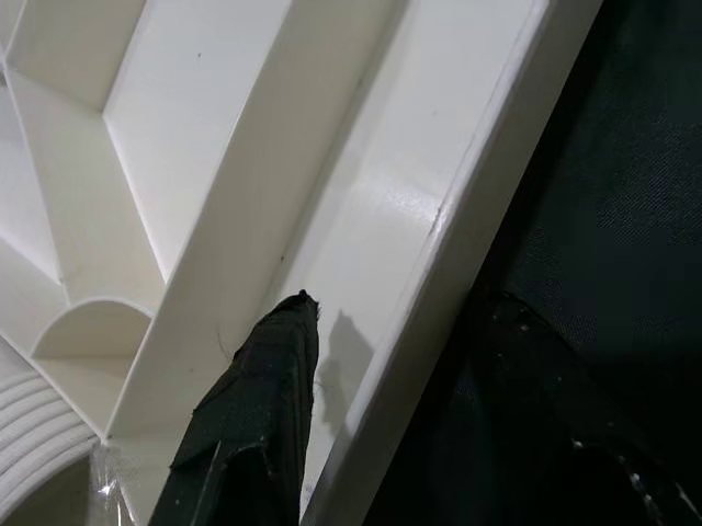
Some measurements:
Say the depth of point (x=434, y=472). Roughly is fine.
102 millimetres
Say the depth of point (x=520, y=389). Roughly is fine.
74 millimetres
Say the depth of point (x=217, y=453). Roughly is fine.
60 millimetres
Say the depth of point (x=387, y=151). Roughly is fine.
134 millimetres
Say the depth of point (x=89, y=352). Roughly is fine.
132 millimetres
